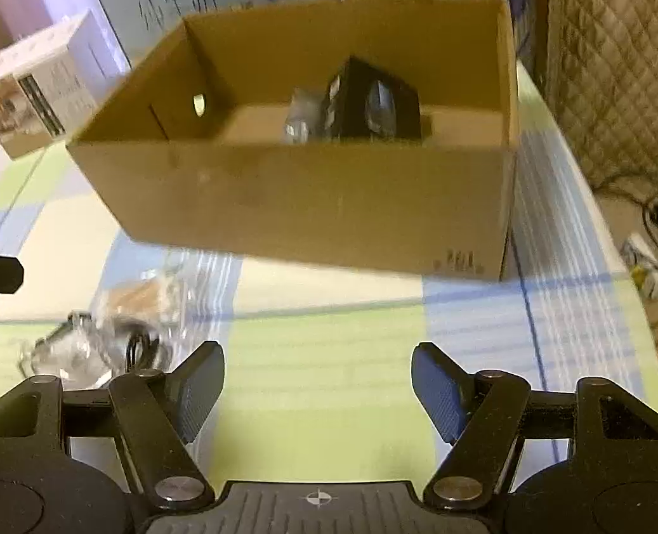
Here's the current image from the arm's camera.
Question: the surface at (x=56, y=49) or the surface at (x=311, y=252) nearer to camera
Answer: the surface at (x=311, y=252)

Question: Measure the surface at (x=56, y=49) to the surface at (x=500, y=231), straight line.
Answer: approx. 22.1 in

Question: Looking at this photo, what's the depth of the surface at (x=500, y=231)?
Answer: approx. 11.4 in

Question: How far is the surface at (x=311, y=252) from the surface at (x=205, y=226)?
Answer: approx. 3.5 in

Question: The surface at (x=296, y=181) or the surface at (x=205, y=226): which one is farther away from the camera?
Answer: the surface at (x=205, y=226)

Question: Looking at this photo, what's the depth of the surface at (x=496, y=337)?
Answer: approx. 12.4 in

